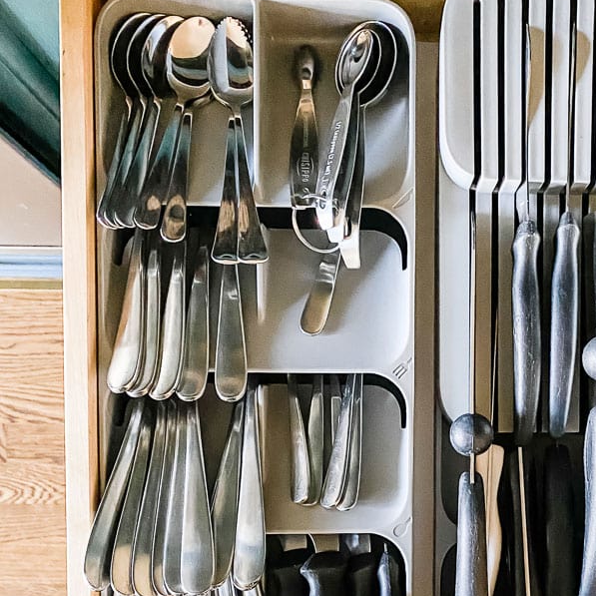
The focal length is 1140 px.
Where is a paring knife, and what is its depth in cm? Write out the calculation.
Location: (564, 279)
Opposite edges: (558, 438), (573, 2)
Size in the image = √((573 - 558)² + (438 - 2)²) = 436 px
Real size ≈ 24.1 cm
Distance = focal length · real size / size in the image = 1140 · 24.1 / 436 = 63.0 cm
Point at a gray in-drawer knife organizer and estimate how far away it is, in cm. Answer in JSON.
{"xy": [564, 320], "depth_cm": 62.6}
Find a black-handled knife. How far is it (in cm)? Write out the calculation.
Location: (527, 283)
Opposite edges: (524, 445), (527, 22)
Size in the image = √((527 - 524)² + (445 - 22)²) = 423 px
Real size ≈ 23.4 cm
Distance = focal length · real size / size in the image = 1140 · 23.4 / 423 = 63.1 cm
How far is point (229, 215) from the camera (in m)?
0.63
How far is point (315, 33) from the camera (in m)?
0.66
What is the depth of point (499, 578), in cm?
67.1
